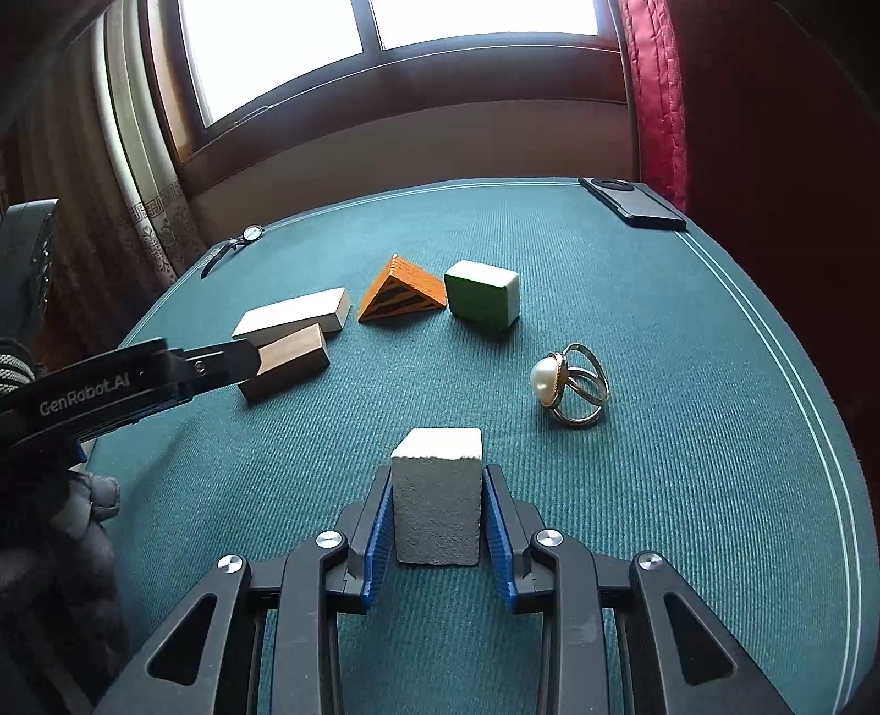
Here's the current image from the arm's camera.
The distance between the camera and the black phone located at (637, 207) comes out to 28.3 cm.
The distance between the camera and the green-and-white block located at (481, 293) comes out to 18.0 cm.
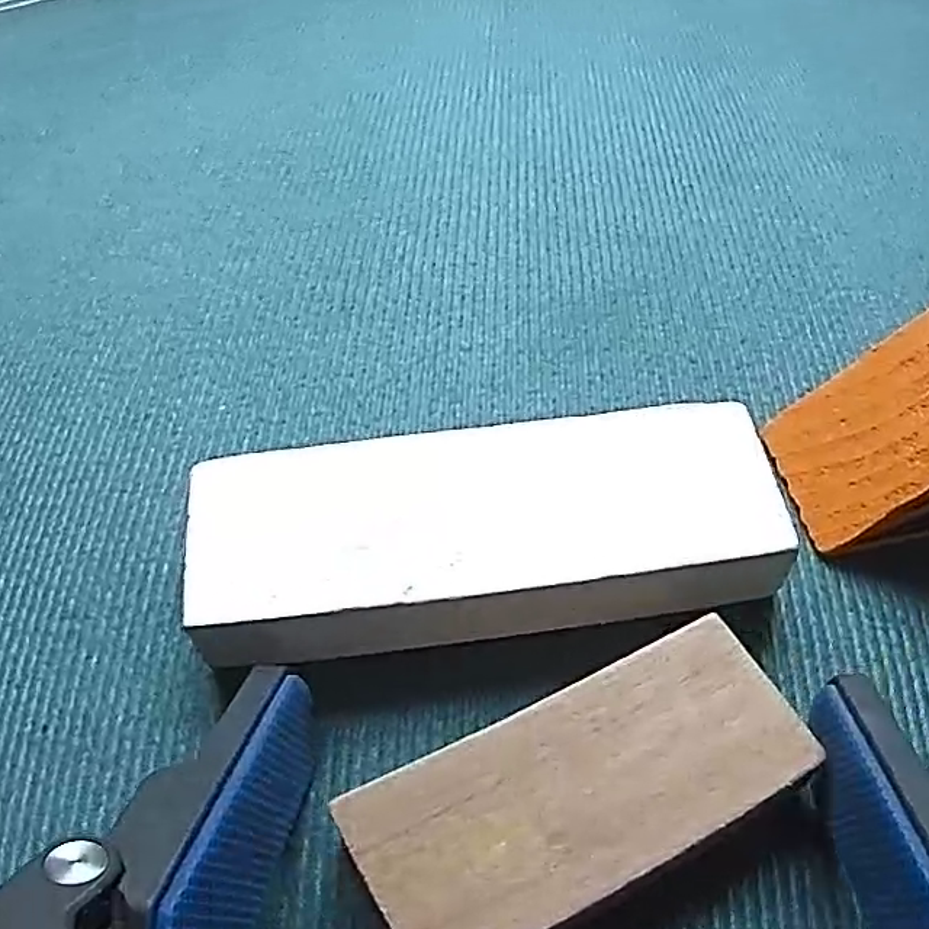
The distance between the camera and the brown block located at (526, 823) comes out to 10.3 cm.
The distance between the camera and the light wooden block located at (405, 542) comes out to 12.6 cm.
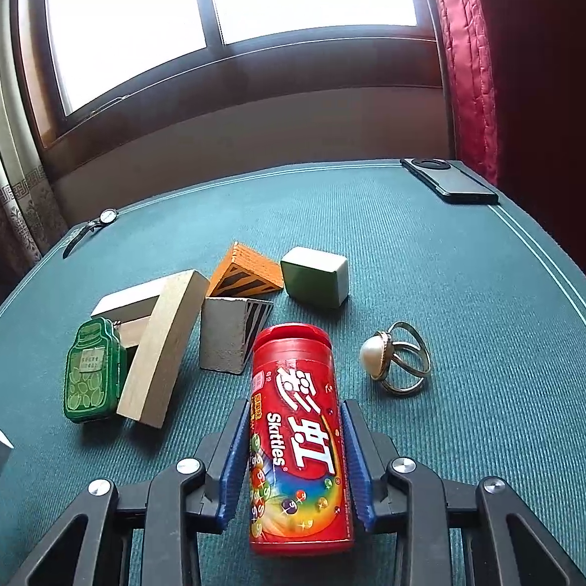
The distance between the camera and the red candy tube located at (297, 464) comes out to 9.2 cm.
The distance between the camera and the green cube located at (314, 277) comes out to 18.7 cm.
